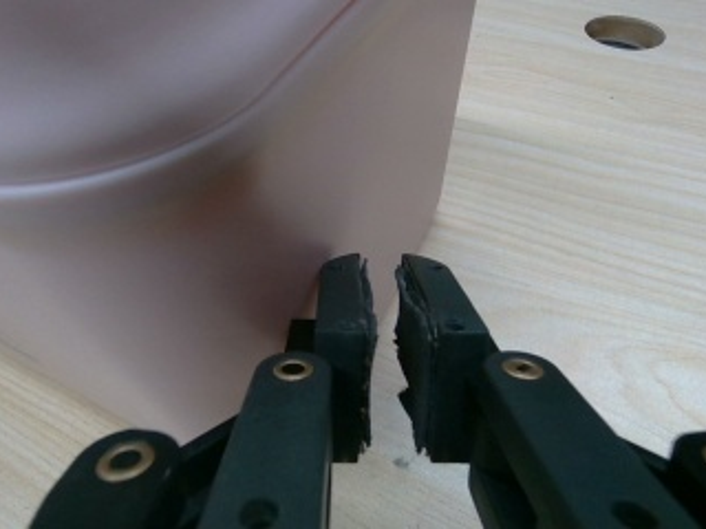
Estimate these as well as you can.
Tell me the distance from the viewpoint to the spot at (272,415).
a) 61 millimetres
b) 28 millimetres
a) 61 millimetres
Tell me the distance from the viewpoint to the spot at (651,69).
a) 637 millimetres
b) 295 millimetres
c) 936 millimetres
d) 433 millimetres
b) 295 millimetres
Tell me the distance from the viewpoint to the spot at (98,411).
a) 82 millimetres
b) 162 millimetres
b) 162 millimetres
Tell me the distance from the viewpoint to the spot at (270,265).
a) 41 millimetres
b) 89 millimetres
b) 89 millimetres
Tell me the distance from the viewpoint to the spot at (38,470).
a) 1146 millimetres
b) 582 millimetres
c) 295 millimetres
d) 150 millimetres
d) 150 millimetres
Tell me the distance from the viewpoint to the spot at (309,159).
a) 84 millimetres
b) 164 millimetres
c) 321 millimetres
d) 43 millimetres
a) 84 millimetres
